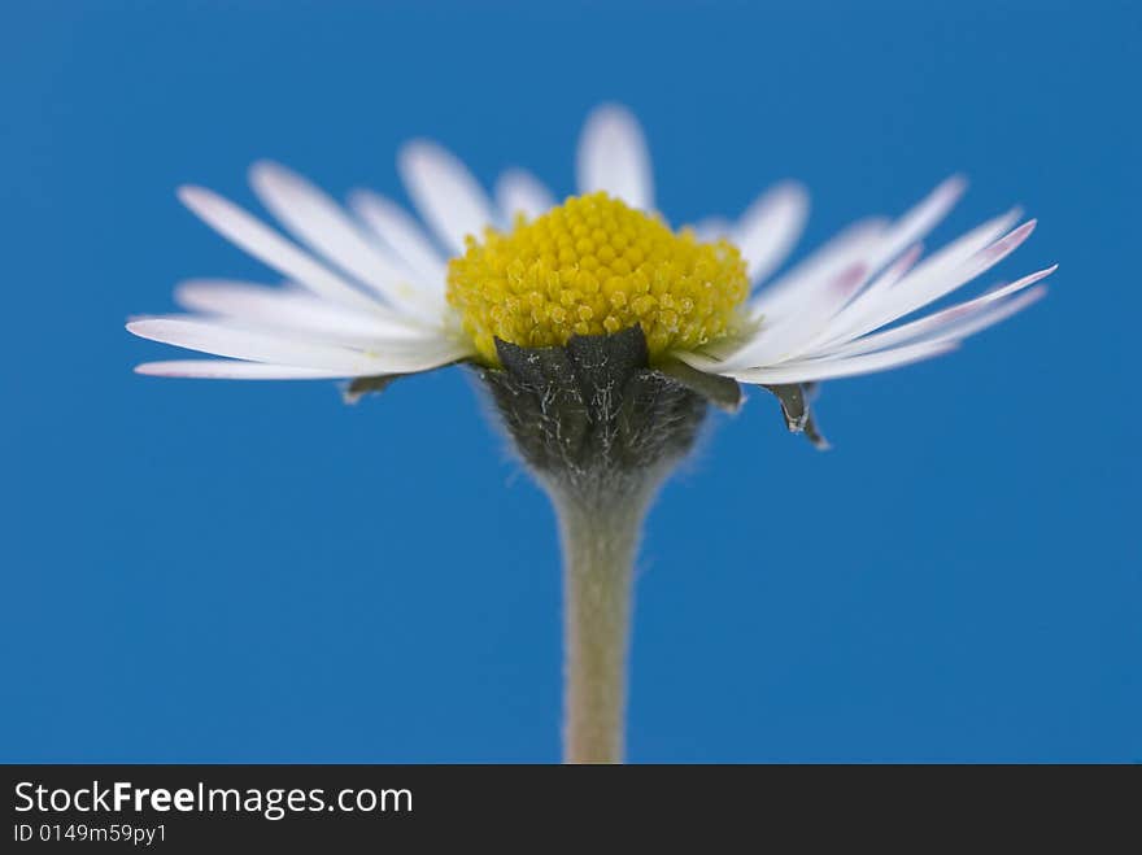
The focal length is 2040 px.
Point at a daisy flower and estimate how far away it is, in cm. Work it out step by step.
Pixel: (582, 332)
Edges: (134, 319), (1036, 300)
Span in pixels = √((1036 - 134)² + (319 - 300)²) = 902 px
Actual span ≈ 2.3 cm
Depth = focal length · actual span / span in pixels = 2040 · 2.3 / 902 = 5.2 cm
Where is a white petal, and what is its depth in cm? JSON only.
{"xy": [296, 347], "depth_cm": 5.0}
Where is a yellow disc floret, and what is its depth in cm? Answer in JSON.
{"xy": [596, 279], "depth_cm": 5.0}
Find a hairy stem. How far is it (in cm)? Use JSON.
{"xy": [598, 615], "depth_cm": 5.2}
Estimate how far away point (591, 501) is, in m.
0.05
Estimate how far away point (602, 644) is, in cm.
5.2
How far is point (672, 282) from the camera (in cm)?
5.0
